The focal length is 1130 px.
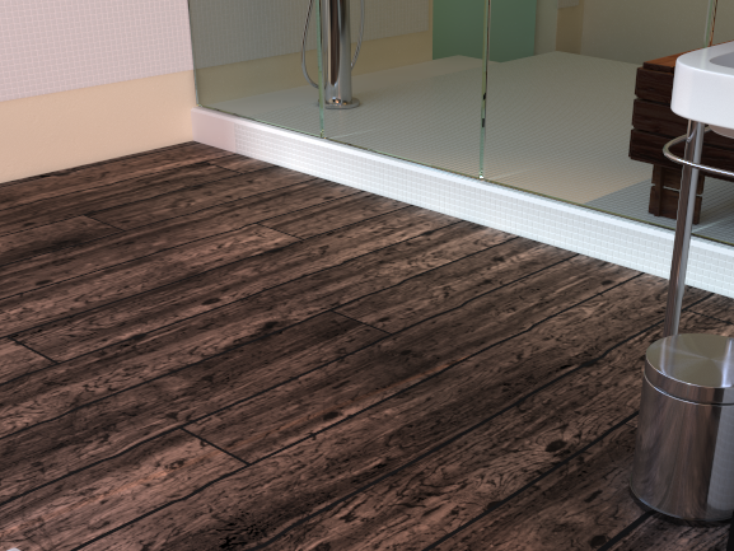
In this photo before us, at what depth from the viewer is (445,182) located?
11.2 ft

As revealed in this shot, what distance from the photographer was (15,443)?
2214mm

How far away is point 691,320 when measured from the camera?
269 centimetres

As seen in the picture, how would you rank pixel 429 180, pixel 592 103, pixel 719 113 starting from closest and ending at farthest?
pixel 719 113 → pixel 592 103 → pixel 429 180

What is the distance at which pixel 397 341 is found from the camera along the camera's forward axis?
103 inches

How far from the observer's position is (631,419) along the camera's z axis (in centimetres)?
224

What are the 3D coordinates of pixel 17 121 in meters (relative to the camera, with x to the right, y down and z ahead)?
(-1.11, -0.49, 3.75)

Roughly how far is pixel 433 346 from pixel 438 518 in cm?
69

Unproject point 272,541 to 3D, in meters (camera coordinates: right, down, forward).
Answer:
(-0.16, 0.44, 1.90)

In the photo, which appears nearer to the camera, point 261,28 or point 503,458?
point 503,458

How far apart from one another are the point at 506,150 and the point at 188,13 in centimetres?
145

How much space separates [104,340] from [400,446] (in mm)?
827

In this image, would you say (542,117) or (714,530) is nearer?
(714,530)

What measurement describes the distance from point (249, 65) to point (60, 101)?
2.07 ft

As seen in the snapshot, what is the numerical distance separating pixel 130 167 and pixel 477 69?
4.42 ft

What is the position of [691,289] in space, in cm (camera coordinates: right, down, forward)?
(84, 4, 287)

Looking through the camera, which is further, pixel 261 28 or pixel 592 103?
pixel 261 28

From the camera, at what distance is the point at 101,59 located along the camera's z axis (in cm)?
390

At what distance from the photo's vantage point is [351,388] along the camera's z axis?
2.39m

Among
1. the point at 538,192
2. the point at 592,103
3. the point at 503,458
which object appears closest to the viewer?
the point at 503,458

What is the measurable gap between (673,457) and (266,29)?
242cm

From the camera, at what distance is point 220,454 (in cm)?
216

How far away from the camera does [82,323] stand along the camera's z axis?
273 cm
